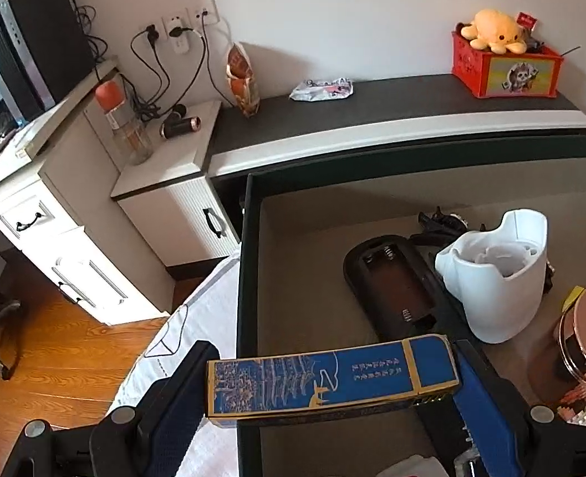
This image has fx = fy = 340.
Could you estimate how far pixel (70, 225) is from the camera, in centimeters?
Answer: 72.4 cm
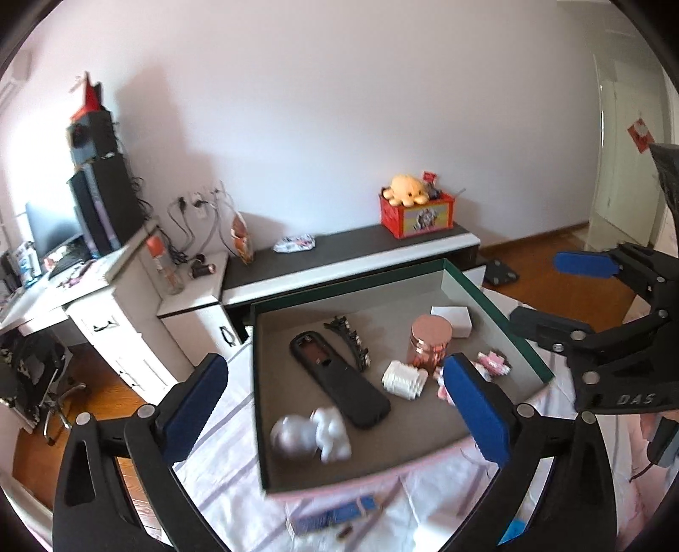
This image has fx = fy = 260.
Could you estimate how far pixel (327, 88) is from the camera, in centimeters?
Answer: 92.9 cm
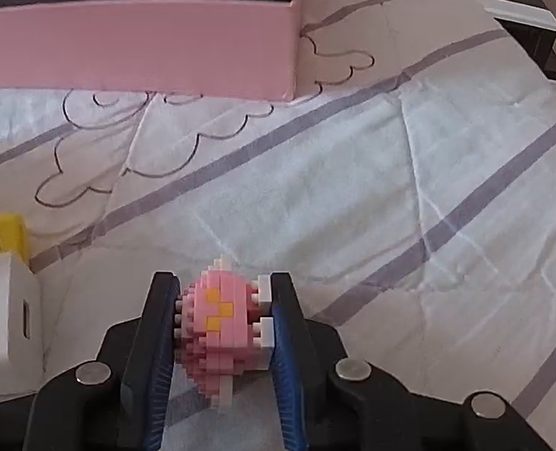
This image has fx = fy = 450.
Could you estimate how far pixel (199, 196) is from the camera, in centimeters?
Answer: 15.3 cm
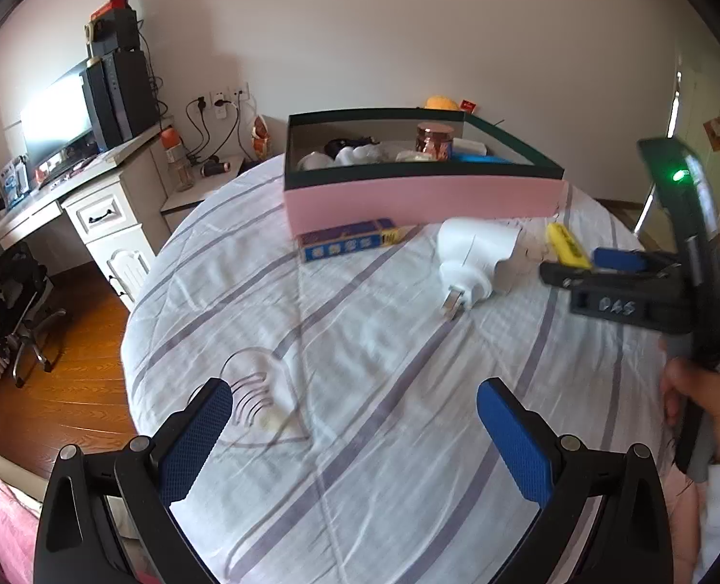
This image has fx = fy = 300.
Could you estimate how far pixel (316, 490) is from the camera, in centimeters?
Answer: 11.0 cm
